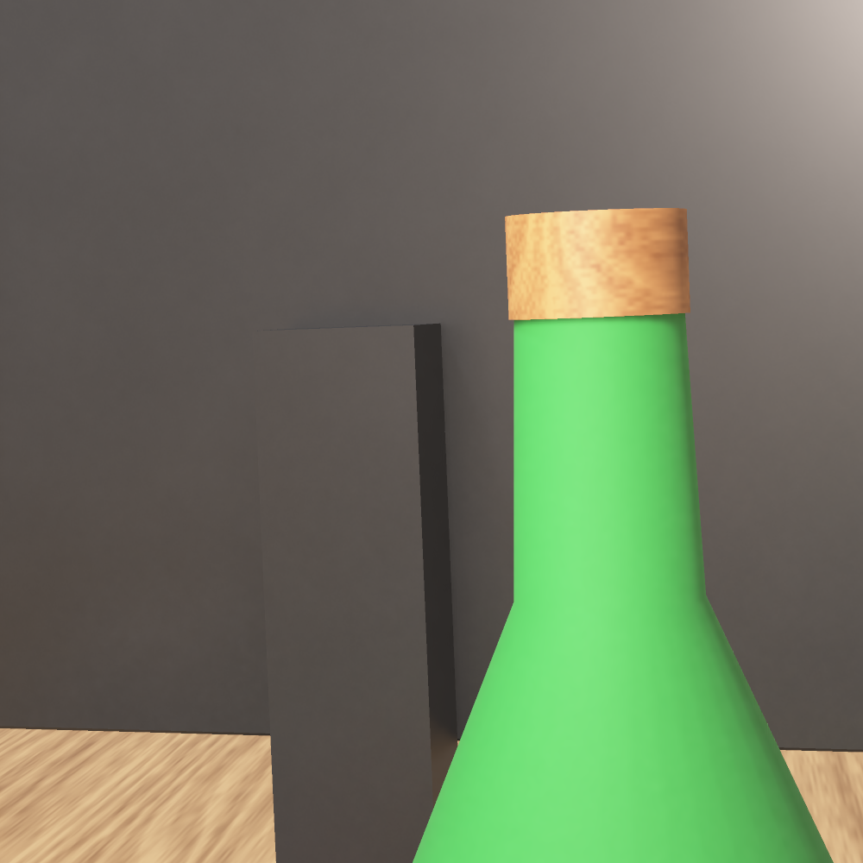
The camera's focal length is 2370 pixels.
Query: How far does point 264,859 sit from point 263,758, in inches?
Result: 11.0 in
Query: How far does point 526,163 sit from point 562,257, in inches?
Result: 14.8 in
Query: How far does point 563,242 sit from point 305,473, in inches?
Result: 15.1 in
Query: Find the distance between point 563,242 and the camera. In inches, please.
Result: 14.9 in
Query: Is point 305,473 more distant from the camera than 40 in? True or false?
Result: false
